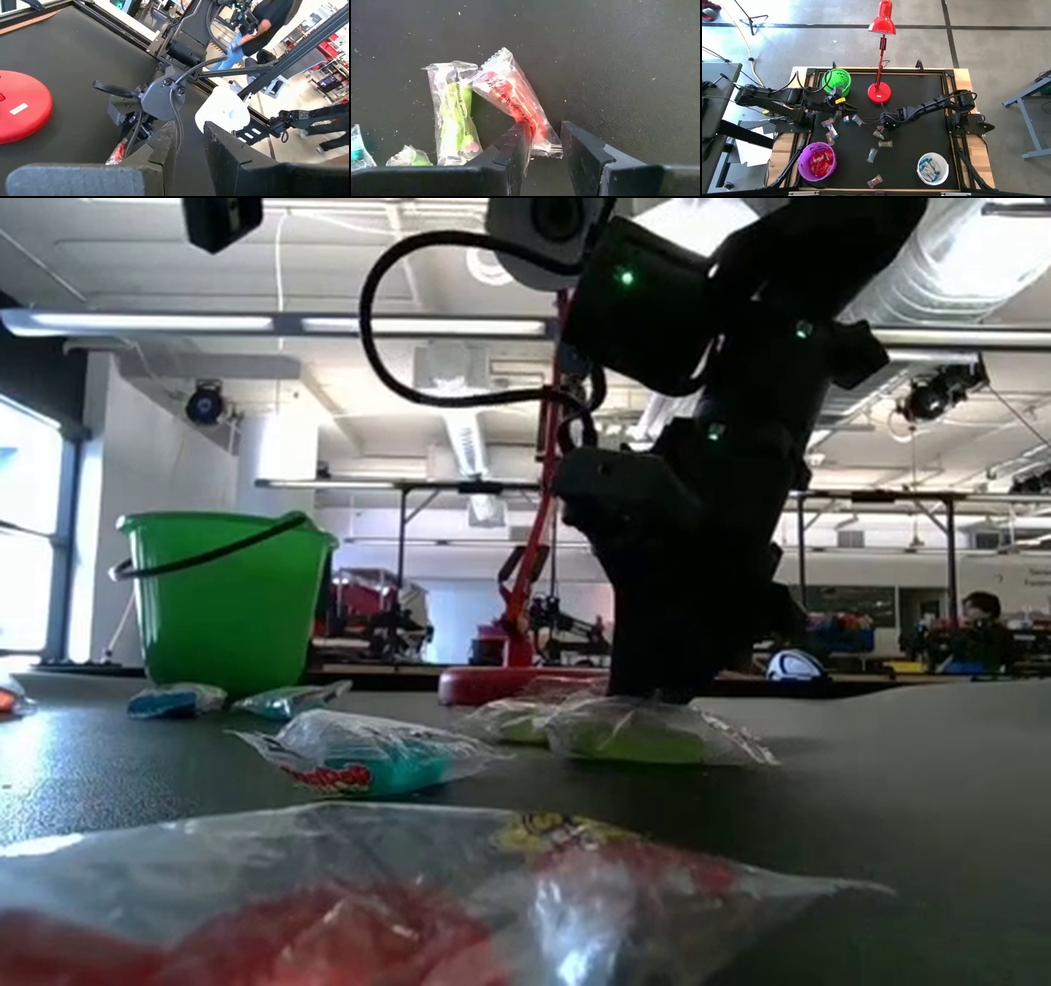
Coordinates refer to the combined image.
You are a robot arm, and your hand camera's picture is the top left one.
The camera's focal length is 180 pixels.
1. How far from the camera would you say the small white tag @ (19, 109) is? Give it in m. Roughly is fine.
0.32 m
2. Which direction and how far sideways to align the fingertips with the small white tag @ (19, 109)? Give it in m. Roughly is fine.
0.29 m to the left
